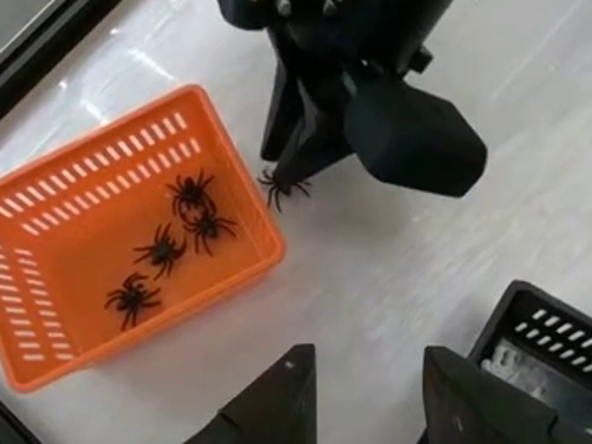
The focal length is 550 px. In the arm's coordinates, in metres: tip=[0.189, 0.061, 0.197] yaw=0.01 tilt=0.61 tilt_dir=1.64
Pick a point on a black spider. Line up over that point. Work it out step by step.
Black spider: pixel (128, 297)
Where the gripper would land: (357, 399)
Gap right in the image: about -0.135 m
Gap up in the image: about 0.060 m
Image right, in the arm's axes = (cos(yaw), sin(yaw)) = (cos(0.01), sin(0.01)) = (1.000, 0.010)
Image up, in the arm's axes = (-sin(yaw), cos(yaw)) = (-0.010, 1.000)
Move = gap right * image right + gap up * image up = -0.135 * (1.000, 0.010) + 0.060 * (-0.010, 1.000) = (-0.136, 0.059) m
New position = tip + move = (0.189, 0.061) + (-0.136, 0.059) = (0.053, 0.120) m
Length of the move = sqrt((-0.136)^2 + 0.059^2) = 0.148 m
Lined up already (within 0.02 m)? 0.148 >= 0.02, so no
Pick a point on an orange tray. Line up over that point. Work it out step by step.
Orange tray: pixel (51, 228)
Where the gripper would land: (357, 399)
Gap right in the image: about -0.185 m
Gap up in the image: about 0.103 m
Image right, in the arm's axes = (cos(yaw), sin(yaw)) = (cos(0.01), sin(0.01)) = (1.000, 0.010)
Image up, in the arm's axes = (-sin(yaw), cos(yaw)) = (-0.010, 1.000)
Move = gap right * image right + gap up * image up = -0.185 * (1.000, 0.010) + 0.103 * (-0.010, 1.000) = (-0.186, 0.101) m
New position = tip + move = (0.189, 0.061) + (-0.186, 0.101) = (0.003, 0.162) m
Length of the move = sqrt((-0.186)^2 + 0.101^2) = 0.212 m
Lined up already (within 0.02 m)? 0.212 >= 0.02, so no
